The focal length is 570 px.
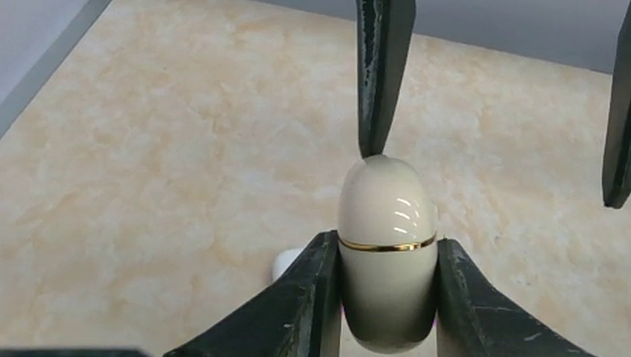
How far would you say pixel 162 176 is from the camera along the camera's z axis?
53.0cm

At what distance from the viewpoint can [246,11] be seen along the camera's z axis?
28.60 inches

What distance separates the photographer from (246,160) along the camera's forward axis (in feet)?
1.82

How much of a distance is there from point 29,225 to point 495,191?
41.3 centimetres

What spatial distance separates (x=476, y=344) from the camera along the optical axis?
78 millimetres

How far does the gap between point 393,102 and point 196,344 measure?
107 mm

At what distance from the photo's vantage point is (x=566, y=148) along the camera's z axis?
24.03 inches

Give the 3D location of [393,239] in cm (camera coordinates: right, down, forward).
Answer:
(1.7, 1.3, 12.2)

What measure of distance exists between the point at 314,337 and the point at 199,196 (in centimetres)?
44.0

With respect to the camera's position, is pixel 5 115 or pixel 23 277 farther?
pixel 5 115

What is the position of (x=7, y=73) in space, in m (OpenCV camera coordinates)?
(-0.300, -0.103, 0.600)

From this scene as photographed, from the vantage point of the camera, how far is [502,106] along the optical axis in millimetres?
649

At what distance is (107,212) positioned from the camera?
1.637ft

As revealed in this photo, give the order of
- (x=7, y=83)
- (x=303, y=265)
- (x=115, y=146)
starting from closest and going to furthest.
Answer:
(x=303, y=265), (x=115, y=146), (x=7, y=83)

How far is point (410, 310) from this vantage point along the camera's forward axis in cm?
12.4

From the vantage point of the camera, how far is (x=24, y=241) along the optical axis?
0.47m

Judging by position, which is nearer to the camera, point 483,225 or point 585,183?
point 483,225

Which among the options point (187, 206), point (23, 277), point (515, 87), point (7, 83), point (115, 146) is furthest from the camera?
point (515, 87)

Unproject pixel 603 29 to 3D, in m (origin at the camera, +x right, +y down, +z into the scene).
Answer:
(0.399, -0.207, 0.746)

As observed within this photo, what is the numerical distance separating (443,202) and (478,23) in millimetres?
353

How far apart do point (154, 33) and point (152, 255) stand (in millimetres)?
307

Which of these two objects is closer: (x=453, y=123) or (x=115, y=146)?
(x=115, y=146)

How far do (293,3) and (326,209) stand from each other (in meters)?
0.39
